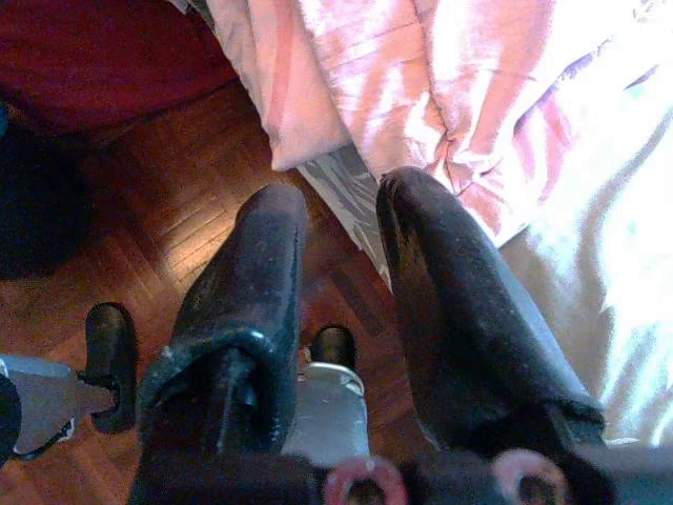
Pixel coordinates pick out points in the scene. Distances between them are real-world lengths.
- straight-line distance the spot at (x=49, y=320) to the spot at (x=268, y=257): 0.75 m
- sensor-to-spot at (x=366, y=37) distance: 0.21 m
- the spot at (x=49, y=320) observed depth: 0.67 m
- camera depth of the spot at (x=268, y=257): 0.06 m
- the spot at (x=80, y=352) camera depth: 0.67 m
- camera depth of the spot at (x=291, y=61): 0.23 m
